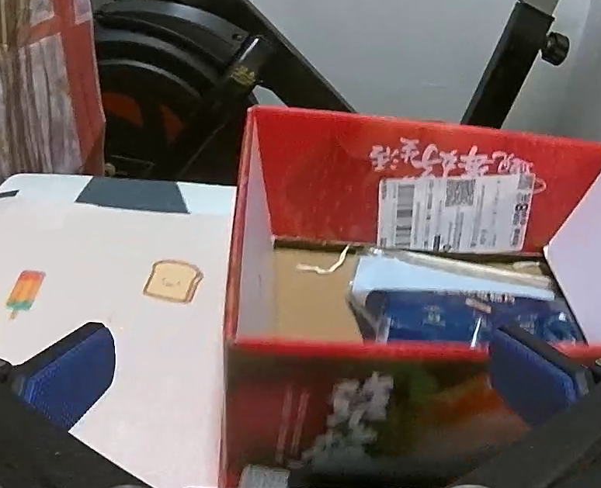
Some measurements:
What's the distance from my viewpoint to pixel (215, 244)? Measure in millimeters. about 458 mm
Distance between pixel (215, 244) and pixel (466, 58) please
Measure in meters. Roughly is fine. about 0.88 m
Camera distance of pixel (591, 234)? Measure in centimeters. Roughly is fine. about 41 cm
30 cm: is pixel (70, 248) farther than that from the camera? yes
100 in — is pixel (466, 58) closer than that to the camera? yes
